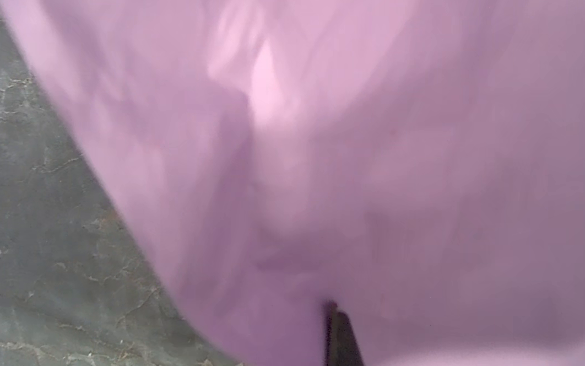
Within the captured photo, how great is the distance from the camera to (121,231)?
26.4 centimetres

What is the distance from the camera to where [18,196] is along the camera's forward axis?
306 millimetres

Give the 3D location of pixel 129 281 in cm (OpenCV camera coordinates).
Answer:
(-10.6, 5.8, 26.8)

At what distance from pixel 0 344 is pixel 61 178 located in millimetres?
151

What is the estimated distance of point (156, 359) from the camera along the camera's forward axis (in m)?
0.267

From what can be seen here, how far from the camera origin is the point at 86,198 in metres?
0.274

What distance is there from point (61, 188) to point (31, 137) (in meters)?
0.045

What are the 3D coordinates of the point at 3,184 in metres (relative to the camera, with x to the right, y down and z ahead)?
(-0.222, -0.002, 0.313)

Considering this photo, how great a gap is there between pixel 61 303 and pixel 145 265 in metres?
0.088

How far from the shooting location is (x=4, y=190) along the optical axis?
313mm

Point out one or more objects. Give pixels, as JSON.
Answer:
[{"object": "paper", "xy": [420, 62]}]

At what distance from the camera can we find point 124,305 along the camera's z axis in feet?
0.896

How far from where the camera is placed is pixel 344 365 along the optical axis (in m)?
0.079

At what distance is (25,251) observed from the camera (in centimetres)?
31.2
